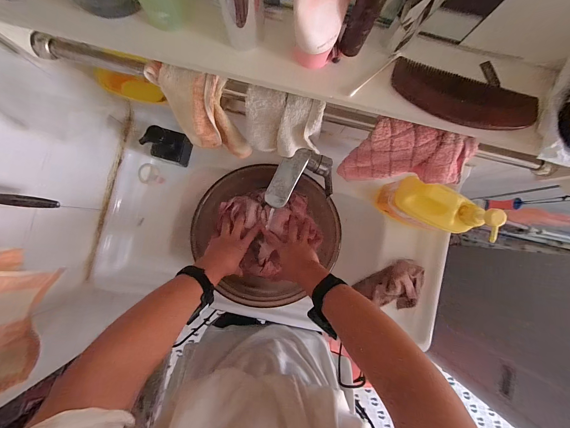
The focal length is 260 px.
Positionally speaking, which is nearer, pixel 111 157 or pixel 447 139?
pixel 447 139

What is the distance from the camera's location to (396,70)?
0.268 meters

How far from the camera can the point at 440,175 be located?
0.354 m

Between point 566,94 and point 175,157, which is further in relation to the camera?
point 175,157

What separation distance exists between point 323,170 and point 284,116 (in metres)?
0.228

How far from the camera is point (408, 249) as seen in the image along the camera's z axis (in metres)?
0.660

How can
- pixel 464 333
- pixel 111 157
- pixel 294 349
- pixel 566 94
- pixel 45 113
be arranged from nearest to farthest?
pixel 566 94
pixel 45 113
pixel 294 349
pixel 111 157
pixel 464 333

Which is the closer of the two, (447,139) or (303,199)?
(447,139)

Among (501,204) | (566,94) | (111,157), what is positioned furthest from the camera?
(501,204)

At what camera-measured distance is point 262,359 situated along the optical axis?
450mm

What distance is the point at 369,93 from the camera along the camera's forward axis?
0.880 feet

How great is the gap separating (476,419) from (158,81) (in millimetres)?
1857

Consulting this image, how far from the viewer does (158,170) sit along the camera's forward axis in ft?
2.045

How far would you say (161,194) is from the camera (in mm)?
635

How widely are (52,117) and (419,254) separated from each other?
2.583 feet

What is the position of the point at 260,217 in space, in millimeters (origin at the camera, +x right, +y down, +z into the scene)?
(-60, 10, 632)

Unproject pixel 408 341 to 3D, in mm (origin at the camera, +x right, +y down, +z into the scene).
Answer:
(167, 173, 347)

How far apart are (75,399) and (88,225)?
0.372m

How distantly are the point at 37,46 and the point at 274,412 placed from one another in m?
0.528

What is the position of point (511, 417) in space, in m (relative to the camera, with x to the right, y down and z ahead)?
(0.697, 0.627, 0.787)

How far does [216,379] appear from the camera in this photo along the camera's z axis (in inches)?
13.71

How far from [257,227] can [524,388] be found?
0.912 m

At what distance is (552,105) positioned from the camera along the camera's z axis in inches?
10.52
